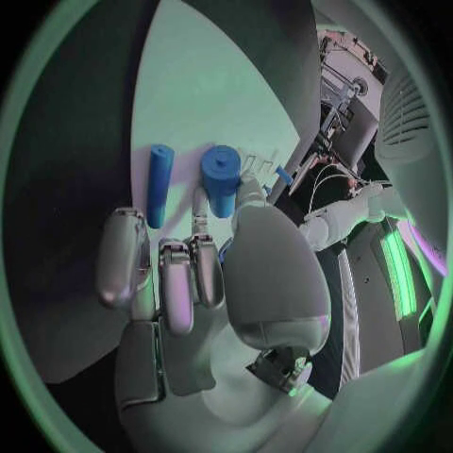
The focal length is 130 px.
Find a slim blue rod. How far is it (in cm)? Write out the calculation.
Position in the image: (159, 184)
Opposite edges: (154, 228), (163, 144)
Apparent size = √((163 - 154)² + (228 - 144)²) = 84 px
Real size ≈ 5.1 cm
Depth = focal length × real size / apparent size = 130 × 5.1 / 84 = 7.9 cm
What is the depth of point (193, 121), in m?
0.079
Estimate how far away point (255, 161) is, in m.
0.148
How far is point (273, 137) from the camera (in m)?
0.171
